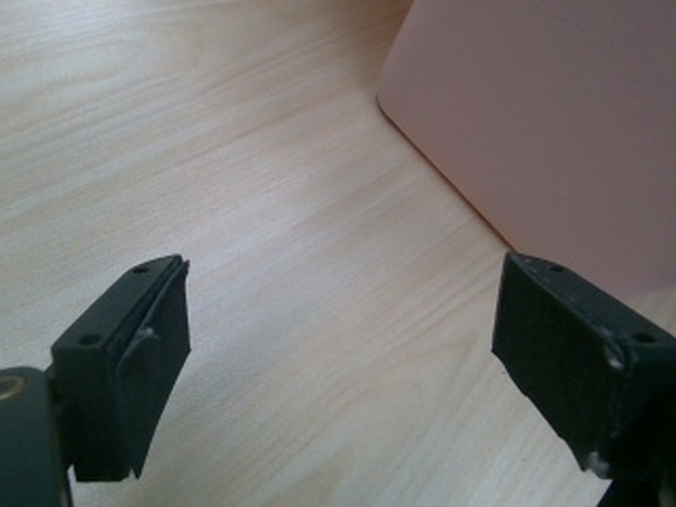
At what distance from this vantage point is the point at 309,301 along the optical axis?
0.607ft

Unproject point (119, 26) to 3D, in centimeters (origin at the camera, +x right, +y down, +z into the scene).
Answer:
(-10.3, -10.7, 20.7)

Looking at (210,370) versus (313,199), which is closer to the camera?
(210,370)

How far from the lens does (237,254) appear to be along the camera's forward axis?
0.598ft

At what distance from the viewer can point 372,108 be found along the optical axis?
0.799 feet

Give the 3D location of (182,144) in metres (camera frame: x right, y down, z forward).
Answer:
(-0.068, -0.047, 0.194)

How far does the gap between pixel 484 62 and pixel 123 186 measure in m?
0.155

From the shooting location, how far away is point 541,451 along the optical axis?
7.70 inches

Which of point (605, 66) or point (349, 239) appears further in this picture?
point (349, 239)

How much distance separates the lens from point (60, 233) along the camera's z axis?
0.160m

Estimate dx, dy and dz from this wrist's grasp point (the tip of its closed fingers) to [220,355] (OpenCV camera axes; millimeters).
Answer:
(-42, 30, 50)

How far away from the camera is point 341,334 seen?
0.604 feet

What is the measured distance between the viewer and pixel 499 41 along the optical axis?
0.183 meters

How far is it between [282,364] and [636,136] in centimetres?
15.0

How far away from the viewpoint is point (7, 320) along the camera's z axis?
0.143m

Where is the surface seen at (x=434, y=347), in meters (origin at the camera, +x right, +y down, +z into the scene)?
(0.040, 0.040, 0.197)

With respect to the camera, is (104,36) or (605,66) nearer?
(605,66)

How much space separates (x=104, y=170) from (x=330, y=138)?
104 millimetres

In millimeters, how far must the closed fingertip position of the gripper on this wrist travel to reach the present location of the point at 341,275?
81

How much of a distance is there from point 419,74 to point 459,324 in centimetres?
11.5

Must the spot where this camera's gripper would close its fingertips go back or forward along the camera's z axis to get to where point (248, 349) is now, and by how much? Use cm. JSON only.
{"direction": "forward", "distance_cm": 5.4}

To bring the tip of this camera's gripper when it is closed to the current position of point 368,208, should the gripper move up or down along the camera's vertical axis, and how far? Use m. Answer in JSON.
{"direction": "up", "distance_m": 0.029}

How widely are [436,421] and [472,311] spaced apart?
53 millimetres

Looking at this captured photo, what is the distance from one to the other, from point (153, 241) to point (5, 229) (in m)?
0.051

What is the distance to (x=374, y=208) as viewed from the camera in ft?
0.710
